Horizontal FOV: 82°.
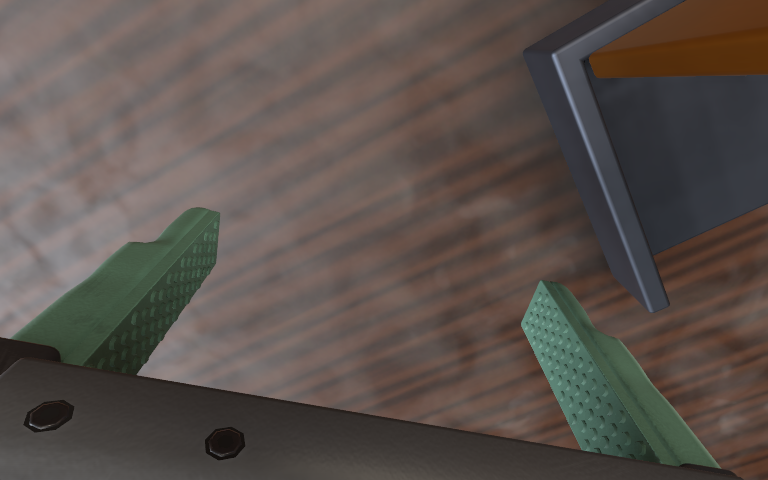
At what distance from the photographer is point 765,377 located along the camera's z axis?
0.268 metres

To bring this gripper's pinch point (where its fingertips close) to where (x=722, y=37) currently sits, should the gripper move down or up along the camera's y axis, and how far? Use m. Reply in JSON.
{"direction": "up", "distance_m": 0.051}

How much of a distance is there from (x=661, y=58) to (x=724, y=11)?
0.015 meters

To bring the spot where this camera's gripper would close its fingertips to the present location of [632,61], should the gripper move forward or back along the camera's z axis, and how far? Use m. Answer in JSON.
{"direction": "back", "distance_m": 0.031}

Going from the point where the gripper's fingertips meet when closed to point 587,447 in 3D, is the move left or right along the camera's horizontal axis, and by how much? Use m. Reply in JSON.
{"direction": "right", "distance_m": 0.052}

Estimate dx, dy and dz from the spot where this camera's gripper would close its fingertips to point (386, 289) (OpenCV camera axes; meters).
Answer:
(0.003, 0.016, 0.089)

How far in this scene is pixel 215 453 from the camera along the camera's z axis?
0.053 meters

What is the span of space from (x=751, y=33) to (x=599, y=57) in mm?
64

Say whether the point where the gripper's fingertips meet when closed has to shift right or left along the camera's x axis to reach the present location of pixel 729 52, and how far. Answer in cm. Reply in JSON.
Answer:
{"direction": "right", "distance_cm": 6.9}

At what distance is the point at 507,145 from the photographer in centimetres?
20.9

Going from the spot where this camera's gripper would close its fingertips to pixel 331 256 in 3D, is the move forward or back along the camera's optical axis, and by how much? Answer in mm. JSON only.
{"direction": "forward", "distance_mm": 81}

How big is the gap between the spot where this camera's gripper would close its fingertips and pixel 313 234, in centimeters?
8.4

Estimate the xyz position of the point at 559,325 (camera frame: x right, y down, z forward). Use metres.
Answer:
(0.054, 0.026, 0.135)

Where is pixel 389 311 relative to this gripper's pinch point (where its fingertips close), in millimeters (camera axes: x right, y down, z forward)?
(4, 29, 95)

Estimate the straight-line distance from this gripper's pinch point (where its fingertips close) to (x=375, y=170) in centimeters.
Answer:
7.6

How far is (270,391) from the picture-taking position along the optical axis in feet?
0.887

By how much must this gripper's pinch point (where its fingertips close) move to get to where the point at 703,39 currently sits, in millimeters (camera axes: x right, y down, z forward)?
(68, -53, -60)

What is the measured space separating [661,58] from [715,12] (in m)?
0.015

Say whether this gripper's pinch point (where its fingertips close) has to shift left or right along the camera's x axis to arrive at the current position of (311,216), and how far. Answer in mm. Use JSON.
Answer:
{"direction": "left", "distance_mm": 36}

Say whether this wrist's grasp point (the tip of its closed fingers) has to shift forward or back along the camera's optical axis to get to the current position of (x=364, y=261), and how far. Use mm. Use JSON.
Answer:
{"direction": "forward", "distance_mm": 82}
